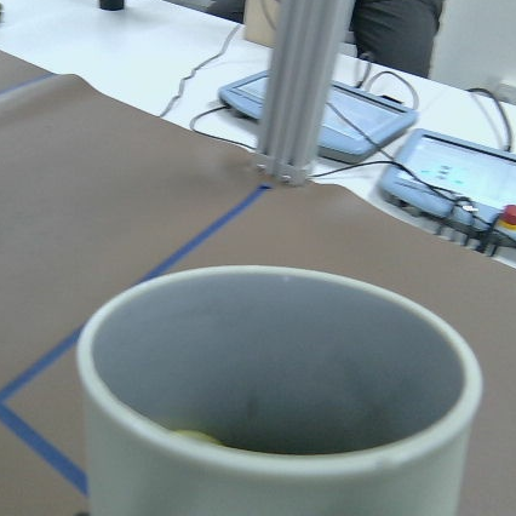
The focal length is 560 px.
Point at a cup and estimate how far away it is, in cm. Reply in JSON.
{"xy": [336, 391], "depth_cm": 16.7}
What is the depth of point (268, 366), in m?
0.17
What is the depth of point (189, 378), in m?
0.17
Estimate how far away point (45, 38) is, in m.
1.24
